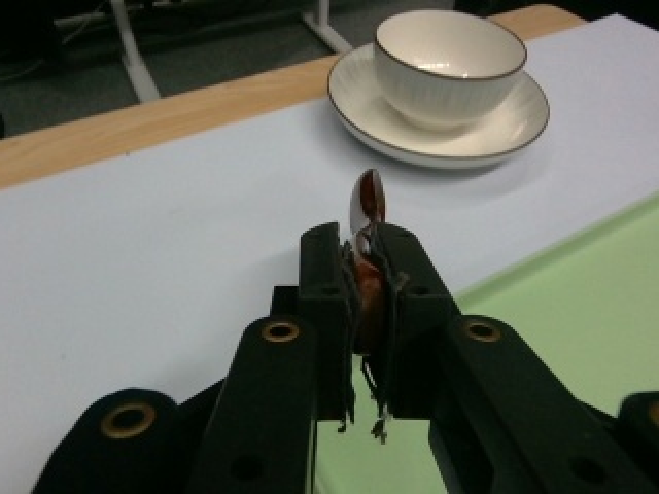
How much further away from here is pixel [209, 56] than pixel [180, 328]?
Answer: about 138.0 cm
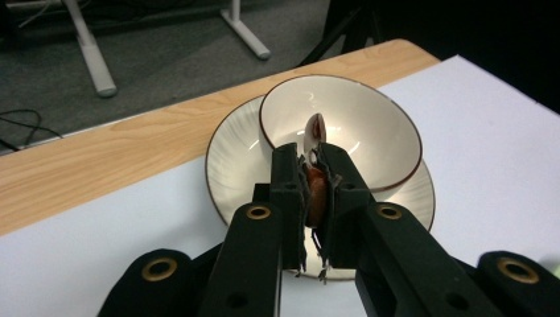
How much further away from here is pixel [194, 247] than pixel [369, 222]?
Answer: about 13.2 cm
